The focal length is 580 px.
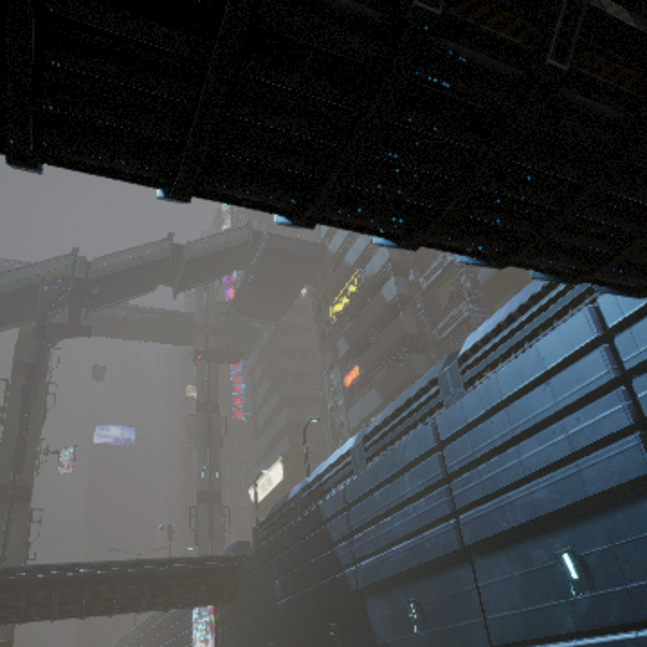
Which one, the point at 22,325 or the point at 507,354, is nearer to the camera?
the point at 507,354

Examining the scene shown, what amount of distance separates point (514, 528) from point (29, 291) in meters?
36.8

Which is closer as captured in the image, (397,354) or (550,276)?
(550,276)

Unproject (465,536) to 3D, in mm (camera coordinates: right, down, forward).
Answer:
(3631, 5403, 14173)

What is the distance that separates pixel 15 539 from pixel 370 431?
27302 mm

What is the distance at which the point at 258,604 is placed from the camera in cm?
2704

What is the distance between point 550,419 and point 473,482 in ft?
9.77

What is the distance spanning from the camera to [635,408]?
10.5 m

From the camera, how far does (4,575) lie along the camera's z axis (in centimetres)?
2596

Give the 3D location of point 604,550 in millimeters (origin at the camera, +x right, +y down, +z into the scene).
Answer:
(5475, 4422, 10741)

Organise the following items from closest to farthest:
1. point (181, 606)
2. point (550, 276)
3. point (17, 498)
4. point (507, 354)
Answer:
point (550, 276) → point (507, 354) → point (181, 606) → point (17, 498)

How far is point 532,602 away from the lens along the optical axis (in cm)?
1218

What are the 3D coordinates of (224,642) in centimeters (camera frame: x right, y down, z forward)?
(-538, 1763, 3117)

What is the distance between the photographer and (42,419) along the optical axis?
40.4 m

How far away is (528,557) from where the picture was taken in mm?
12459

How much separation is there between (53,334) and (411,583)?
3524 centimetres

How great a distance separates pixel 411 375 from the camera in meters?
35.0

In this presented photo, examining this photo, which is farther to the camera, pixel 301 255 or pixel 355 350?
pixel 301 255

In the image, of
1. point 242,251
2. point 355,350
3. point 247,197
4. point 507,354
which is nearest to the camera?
point 247,197

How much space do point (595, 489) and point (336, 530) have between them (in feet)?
38.6

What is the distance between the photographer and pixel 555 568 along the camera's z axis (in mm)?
11736

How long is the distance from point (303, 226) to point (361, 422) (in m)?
35.1

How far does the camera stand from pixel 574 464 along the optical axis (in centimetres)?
1148
